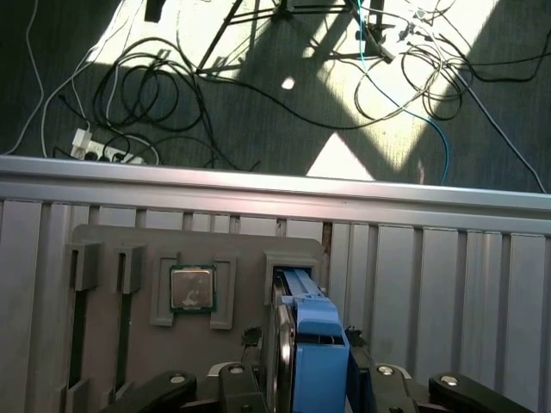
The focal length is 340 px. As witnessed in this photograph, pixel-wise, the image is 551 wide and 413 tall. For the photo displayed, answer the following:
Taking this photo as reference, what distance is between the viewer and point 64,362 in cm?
27.1

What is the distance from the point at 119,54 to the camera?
1132 mm

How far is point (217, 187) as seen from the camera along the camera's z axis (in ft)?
0.958

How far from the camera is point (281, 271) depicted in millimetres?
241

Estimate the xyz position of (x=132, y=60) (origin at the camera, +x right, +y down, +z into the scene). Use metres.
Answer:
(-0.480, -0.503, 1.131)

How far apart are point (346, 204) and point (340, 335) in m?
0.179

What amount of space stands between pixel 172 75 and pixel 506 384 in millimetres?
1168

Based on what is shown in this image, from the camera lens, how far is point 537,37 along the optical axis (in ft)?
3.772

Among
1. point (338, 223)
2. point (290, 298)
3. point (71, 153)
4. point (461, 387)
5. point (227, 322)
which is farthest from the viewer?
point (71, 153)

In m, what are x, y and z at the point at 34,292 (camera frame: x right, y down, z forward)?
(-0.203, 0.069, 0.282)

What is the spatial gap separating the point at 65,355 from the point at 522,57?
1.483 meters

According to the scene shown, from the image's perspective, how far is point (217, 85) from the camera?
3.708 feet

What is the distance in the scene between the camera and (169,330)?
0.278 m

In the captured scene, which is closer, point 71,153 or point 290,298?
point 290,298

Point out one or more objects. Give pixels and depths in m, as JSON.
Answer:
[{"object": "processor chip", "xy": [191, 286], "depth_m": 0.268}, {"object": "dark floor", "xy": [216, 129], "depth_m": 1.127}, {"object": "grey holder plate", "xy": [113, 345], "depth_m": 0.274}, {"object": "disk", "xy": [284, 348], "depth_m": 0.132}]

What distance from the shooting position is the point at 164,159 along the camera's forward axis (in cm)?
112.3

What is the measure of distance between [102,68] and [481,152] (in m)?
1.309

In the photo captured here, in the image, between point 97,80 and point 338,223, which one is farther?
point 97,80
